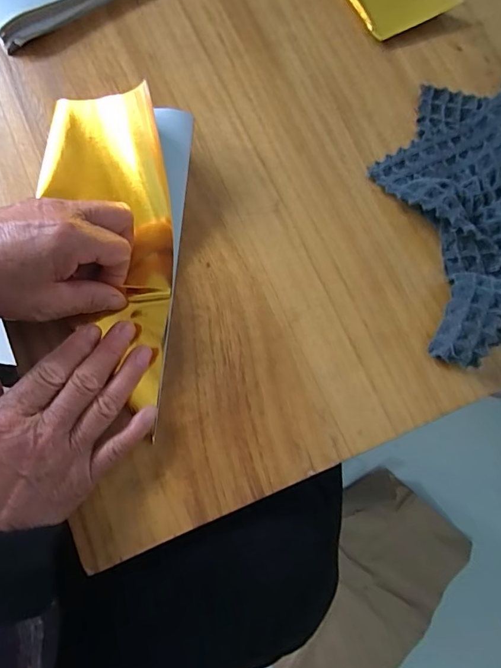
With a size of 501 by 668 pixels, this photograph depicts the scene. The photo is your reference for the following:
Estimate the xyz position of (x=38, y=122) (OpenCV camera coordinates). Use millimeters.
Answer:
(-165, -164, 323)

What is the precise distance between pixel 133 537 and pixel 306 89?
1.156ft

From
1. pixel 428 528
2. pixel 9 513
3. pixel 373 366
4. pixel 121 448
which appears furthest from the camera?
pixel 428 528

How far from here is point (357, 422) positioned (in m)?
0.295

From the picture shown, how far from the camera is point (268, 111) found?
1.101ft

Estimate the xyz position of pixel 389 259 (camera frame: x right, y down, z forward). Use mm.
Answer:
(101, -55, 320)

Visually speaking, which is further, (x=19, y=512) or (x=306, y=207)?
(x=306, y=207)

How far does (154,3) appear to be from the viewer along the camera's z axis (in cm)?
34.8

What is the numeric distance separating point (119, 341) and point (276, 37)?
0.279m

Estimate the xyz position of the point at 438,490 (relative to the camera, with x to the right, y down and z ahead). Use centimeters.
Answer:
(30.8, 25.6, 73.4)

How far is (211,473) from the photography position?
286 mm

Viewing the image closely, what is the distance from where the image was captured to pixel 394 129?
337 millimetres

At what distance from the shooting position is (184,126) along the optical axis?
325mm

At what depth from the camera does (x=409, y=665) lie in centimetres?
70.8

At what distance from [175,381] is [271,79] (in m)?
0.250

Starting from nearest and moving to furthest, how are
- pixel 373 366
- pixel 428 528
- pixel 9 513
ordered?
1. pixel 9 513
2. pixel 373 366
3. pixel 428 528

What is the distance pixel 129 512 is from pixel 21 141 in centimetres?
28.4

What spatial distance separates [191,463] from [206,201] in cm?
18.8

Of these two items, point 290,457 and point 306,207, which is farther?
point 306,207

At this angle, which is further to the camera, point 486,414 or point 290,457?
point 486,414

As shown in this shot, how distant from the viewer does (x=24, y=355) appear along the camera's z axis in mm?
285

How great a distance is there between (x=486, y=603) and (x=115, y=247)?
791 mm

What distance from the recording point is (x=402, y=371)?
0.999 feet
